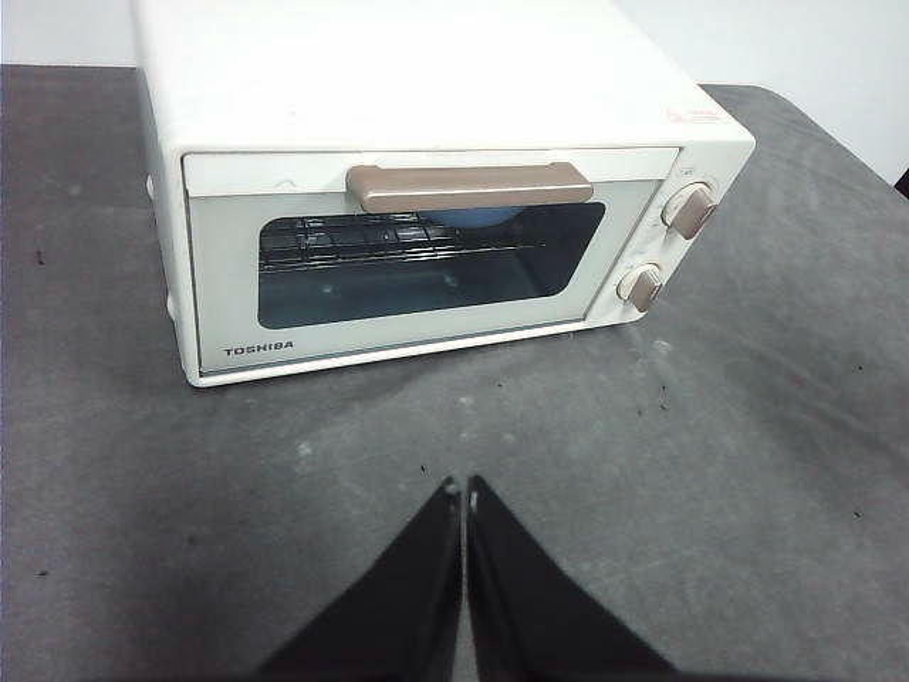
What size is the beige bar handle along its longest edge? No need to be exact.

5 in

